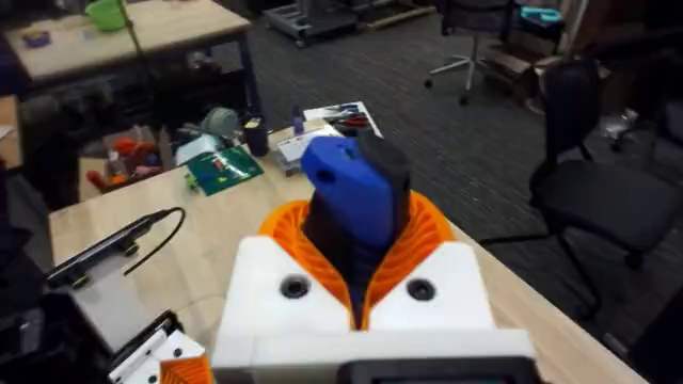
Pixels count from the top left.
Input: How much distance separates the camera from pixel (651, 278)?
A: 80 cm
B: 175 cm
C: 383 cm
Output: B
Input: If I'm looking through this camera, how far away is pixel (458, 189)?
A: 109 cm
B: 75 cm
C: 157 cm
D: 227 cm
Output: D
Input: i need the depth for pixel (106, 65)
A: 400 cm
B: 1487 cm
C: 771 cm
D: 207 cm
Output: D
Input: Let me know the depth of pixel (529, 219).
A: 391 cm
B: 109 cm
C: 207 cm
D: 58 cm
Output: C
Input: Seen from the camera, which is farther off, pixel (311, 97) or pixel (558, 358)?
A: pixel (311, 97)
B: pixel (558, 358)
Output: A
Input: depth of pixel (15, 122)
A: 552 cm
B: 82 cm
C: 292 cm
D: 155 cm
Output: D
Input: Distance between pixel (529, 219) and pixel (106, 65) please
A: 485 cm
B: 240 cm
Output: B
